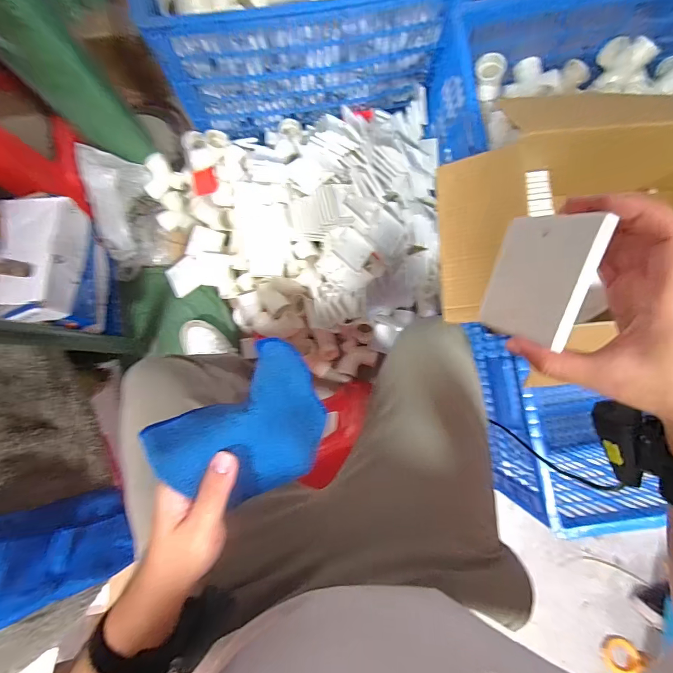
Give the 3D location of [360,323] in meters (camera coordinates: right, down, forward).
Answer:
(0.060, -0.033, 0.945)

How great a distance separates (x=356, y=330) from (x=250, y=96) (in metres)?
0.612

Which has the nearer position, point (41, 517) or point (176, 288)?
point (41, 517)

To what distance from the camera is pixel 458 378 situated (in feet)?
1.655

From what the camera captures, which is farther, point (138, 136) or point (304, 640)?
point (138, 136)

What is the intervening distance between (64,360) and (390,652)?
82.4 centimetres

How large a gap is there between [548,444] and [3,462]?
91.3 cm

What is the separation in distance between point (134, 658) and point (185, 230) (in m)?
0.949

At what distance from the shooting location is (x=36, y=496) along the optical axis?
2.161 ft

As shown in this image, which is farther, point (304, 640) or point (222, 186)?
point (222, 186)

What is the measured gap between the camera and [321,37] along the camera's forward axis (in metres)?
0.757

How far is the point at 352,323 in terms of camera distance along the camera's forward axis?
95.1cm

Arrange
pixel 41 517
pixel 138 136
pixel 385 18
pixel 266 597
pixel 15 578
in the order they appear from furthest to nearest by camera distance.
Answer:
pixel 138 136
pixel 385 18
pixel 41 517
pixel 15 578
pixel 266 597

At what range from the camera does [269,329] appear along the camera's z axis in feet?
3.049

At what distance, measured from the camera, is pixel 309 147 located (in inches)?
33.74

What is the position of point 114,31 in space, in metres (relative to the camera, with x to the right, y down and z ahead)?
(-0.524, -0.719, 0.887)

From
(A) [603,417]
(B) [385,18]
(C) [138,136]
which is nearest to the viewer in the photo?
(A) [603,417]

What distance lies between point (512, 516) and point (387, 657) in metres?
0.874

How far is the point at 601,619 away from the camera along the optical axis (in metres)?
0.964

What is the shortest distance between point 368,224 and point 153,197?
22.77 inches

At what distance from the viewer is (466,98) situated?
2.296 feet

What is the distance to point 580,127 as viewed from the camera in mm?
692

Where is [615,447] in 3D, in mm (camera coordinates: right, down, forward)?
(223, 89, 301)
